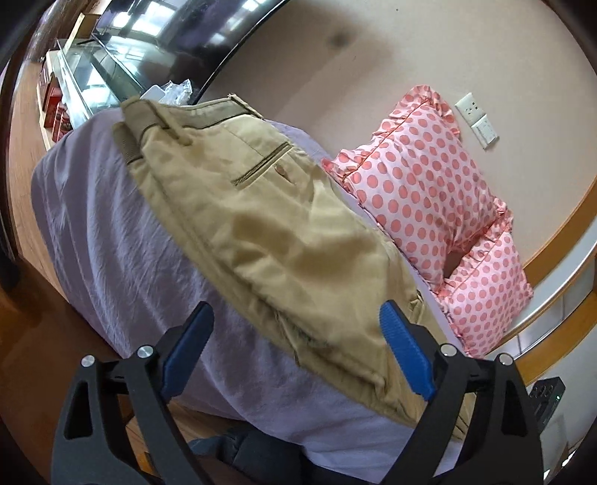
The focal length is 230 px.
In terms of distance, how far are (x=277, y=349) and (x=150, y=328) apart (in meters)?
0.111

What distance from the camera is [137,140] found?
0.330 feet

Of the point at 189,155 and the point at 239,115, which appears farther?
the point at 239,115

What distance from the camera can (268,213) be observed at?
0.133m

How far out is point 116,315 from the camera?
0.487ft

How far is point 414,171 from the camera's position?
1.623 ft

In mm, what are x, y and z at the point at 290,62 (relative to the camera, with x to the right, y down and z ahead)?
(-23, -576, 563)

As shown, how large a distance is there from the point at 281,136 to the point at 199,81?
1.736ft

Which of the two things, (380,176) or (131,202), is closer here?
(131,202)

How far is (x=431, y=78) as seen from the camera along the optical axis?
47.4cm

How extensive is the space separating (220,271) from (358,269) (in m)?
0.115

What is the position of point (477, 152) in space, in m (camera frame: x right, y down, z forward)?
(0.577, -0.296, 0.527)

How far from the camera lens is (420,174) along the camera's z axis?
0.495 metres

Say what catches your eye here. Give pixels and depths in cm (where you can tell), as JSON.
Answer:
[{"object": "lavender-sheeted bed", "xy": [111, 238], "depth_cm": 12.2}, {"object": "dark TV", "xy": [179, 22]}]

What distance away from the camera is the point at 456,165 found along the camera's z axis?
1.645ft

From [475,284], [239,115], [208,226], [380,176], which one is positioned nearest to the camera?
[208,226]

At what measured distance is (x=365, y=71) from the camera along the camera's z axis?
52.7cm

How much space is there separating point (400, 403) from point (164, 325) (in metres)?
0.191
